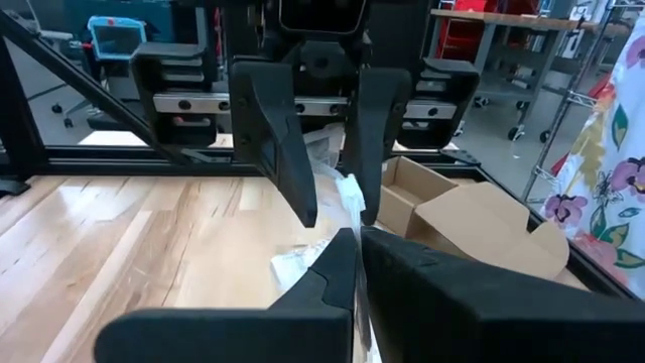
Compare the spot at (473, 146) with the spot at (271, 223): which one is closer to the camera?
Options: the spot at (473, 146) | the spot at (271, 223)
the spot at (271, 223)

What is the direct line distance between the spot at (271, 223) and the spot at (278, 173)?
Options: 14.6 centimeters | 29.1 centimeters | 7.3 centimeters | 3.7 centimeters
29.1 centimeters

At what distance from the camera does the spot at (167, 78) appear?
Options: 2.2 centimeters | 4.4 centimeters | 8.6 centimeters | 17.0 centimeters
17.0 centimeters

